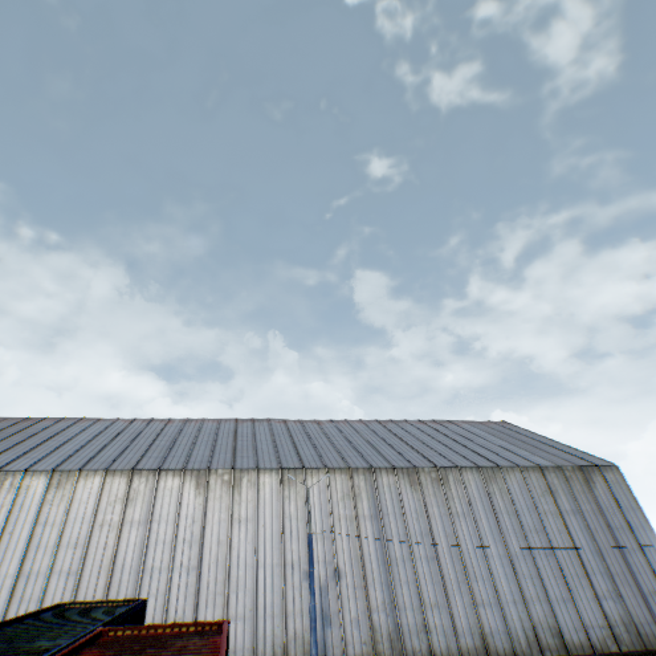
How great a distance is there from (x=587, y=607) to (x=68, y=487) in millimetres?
29302

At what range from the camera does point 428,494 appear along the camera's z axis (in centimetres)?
2690

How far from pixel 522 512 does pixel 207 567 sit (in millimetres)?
18972

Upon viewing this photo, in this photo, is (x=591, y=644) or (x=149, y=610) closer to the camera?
(x=149, y=610)

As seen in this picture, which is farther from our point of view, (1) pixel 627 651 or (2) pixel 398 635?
(1) pixel 627 651

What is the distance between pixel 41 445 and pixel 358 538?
2152cm

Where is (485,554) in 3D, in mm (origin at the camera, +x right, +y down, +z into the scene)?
(8825, 13084, 25173)

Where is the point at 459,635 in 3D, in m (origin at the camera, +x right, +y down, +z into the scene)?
(6.52, 15.75, 22.49)

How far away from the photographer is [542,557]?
84.7ft

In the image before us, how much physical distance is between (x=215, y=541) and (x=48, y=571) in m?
8.07

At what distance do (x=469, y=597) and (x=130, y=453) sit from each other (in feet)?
70.8

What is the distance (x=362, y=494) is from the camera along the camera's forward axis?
85.6 feet

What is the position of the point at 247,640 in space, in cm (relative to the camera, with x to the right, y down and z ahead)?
(-395, 1510, 2057)

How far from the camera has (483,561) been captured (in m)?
25.0

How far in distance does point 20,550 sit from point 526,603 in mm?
26530

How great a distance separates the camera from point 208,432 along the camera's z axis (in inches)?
1309

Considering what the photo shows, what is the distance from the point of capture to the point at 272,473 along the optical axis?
84.8ft

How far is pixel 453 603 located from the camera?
2337 centimetres

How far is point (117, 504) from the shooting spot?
23.1 m

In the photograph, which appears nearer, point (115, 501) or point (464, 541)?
point (115, 501)

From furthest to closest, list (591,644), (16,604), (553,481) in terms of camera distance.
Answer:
1. (553,481)
2. (591,644)
3. (16,604)

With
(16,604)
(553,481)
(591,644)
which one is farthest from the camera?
(553,481)

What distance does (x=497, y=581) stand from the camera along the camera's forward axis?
24499 mm
